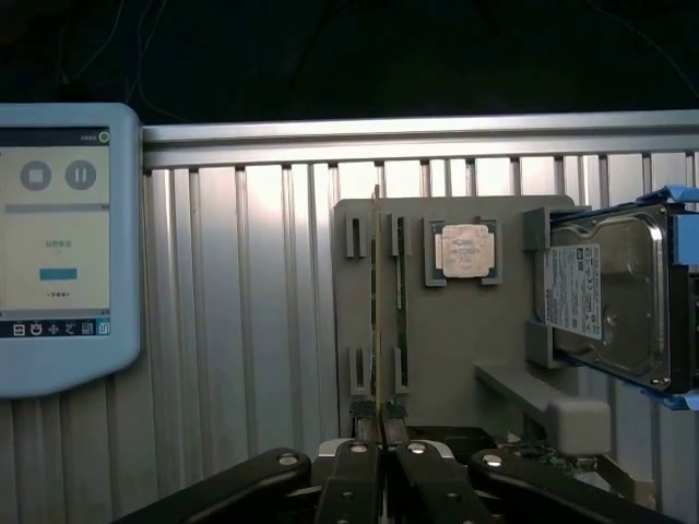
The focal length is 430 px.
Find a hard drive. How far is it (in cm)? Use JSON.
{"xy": [615, 294], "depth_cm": 25.7}
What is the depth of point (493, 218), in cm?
35.6
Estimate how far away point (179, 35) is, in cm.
119.2
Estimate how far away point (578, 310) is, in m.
0.297
